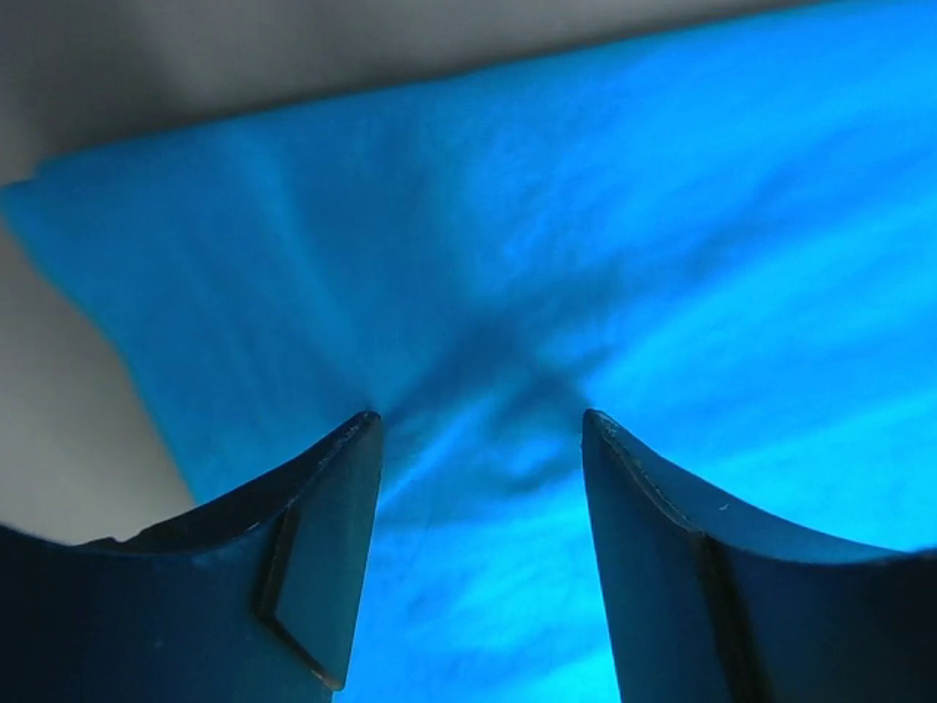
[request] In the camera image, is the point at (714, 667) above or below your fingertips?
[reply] below
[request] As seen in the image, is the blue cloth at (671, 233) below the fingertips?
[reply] no
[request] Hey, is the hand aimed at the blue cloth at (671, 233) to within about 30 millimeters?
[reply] no
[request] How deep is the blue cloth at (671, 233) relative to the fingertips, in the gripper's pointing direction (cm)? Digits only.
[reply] 2.5
